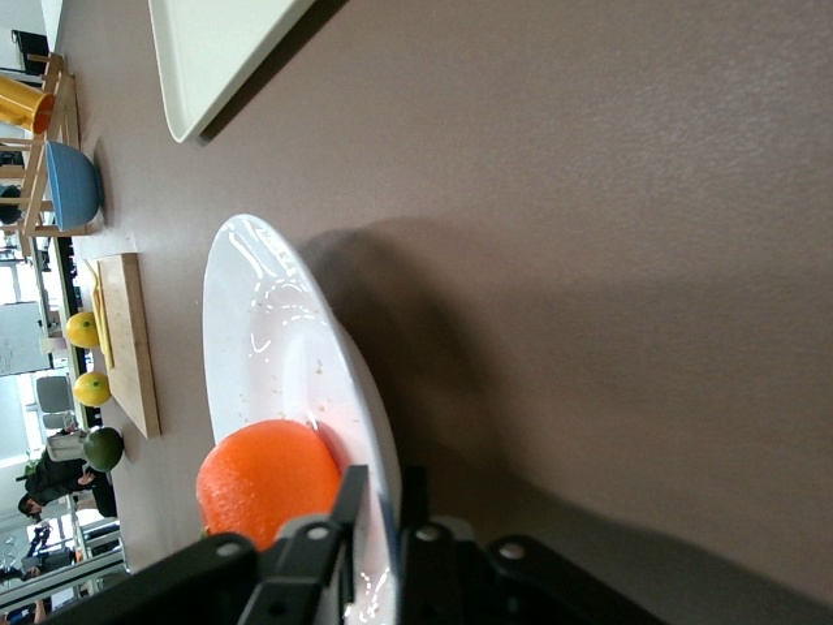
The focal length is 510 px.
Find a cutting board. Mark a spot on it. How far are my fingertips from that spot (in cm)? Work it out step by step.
Where the fingertips would meet: pixel (386, 498), depth ≈ 16.4 cm
Cutting board: pixel (132, 374), depth ≈ 67.9 cm
Ahead = object depth - fingertip depth = 67.9 - 16.4 = 51.5 cm
Right of the fingertips ≈ -38.0 cm
Down from the fingertips ≈ 2.1 cm
Distance = √(ahead² + right² + down²) = √(51.5² + (-38.0)² + 2.1²) = 64.0 cm
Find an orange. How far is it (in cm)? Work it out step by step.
Pixel: (270, 474)
Edges: (203, 517), (326, 447)
Apparent size = √((326 - 203)² + (517 - 447)²) = 142 px
Real size ≈ 5.4 cm
Distance = focal length × real size / apparent size = 510 × 5.4 / 142 = 19.4 cm
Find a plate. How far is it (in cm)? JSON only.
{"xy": [281, 361], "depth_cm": 25.7}
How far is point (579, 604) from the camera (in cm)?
9.3
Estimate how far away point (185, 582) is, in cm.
9.9
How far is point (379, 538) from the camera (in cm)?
18.6
